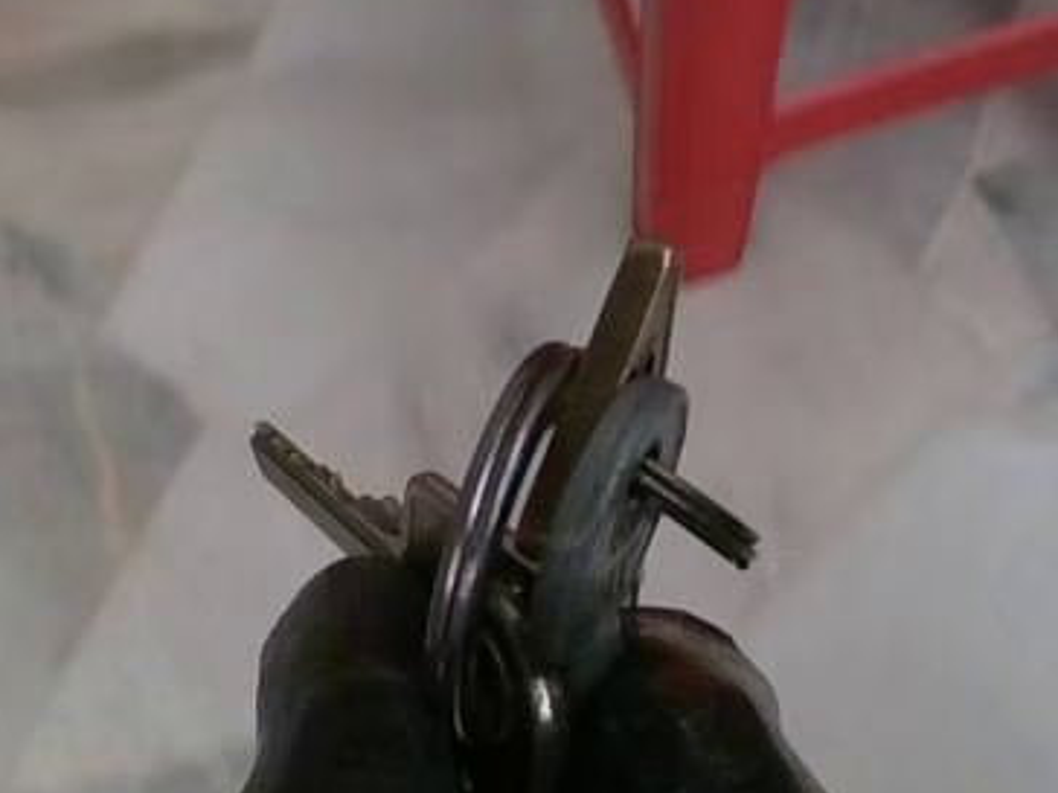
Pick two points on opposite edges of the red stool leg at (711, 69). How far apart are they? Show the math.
Physical span ~ 7.1 cm
Edges: (643, 63), (776, 76)
Apparent span = sqrt((776 - 643)**2 + (76 - 63)**2) = 134 px
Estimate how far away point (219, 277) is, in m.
0.871
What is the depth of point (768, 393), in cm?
75.7
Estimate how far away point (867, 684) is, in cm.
68.8
